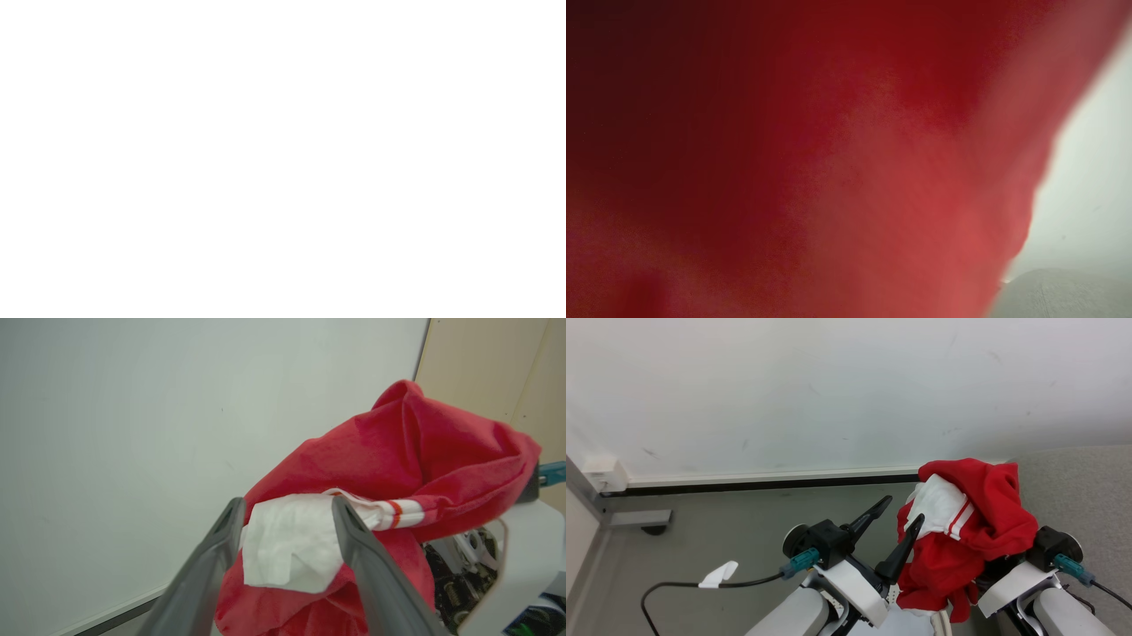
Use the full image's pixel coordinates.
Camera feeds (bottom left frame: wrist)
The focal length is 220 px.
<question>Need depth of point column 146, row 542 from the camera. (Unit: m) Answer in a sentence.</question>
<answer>The distance between the lens and point column 146, row 542 is 0.577 metres.</answer>
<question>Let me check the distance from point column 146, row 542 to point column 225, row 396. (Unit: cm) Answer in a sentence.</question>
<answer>From point column 146, row 542 to point column 225, row 396 it is 46.1 centimetres.</answer>
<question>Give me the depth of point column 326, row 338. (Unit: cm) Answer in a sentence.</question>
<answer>Along the camera's viewing axis, point column 326, row 338 is 80.7 centimetres out.</answer>
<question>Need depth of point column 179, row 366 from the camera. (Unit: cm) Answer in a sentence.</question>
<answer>From where the picture was taken, point column 179, row 366 is about 50.8 centimetres away.</answer>
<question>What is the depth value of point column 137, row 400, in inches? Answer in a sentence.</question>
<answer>From where the picture was taken, point column 137, row 400 is about 18.6 inches away.</answer>
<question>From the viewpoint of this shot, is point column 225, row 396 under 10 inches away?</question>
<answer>Nope</answer>
